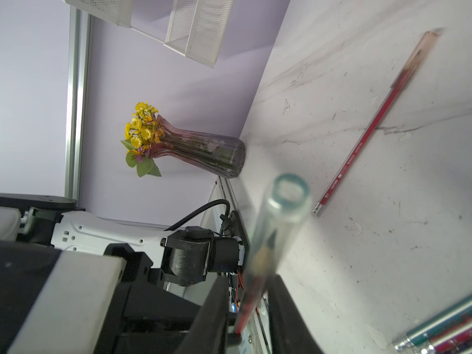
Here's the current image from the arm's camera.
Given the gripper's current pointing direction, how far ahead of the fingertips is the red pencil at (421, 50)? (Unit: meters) 0.147
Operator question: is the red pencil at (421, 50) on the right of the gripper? Yes
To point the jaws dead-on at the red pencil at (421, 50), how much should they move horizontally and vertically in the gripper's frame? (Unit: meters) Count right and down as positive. (0.159, -0.100)
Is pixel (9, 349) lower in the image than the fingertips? Yes
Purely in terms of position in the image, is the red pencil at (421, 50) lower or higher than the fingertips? Higher
